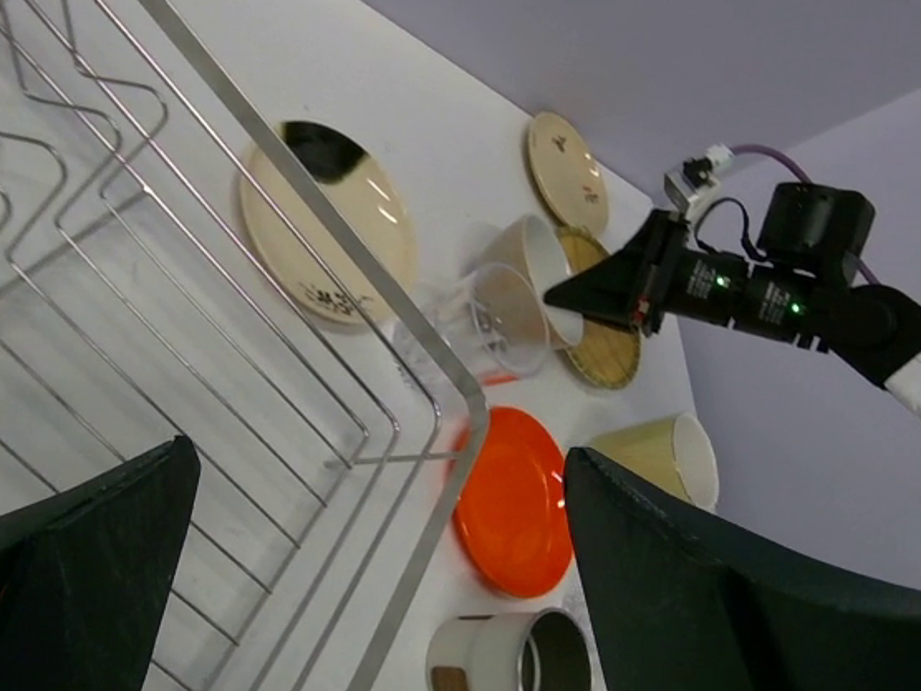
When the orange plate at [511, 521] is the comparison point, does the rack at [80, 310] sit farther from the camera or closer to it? closer
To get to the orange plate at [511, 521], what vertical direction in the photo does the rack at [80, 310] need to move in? down
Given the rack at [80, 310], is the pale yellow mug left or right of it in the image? right
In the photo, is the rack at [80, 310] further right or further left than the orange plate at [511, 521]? left
